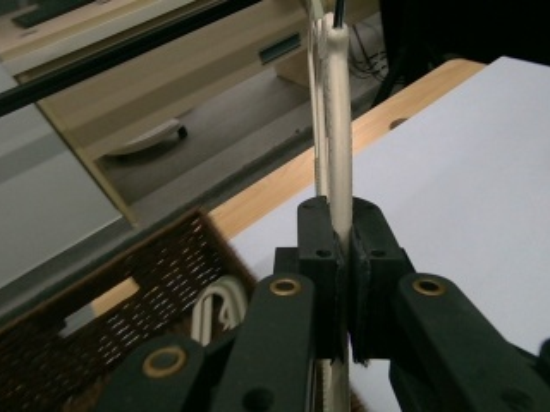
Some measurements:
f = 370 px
- Point to any bar.
- 337,129
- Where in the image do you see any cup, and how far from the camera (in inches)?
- not found
- Where in the image can you see a can?
- can't see any can
- If you stretched a string from point 495,105 straight to point 174,323, how long would it be (inches)? Round it.
- approx. 22 inches
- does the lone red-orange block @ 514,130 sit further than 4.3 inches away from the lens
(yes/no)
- no lone red-orange block in view
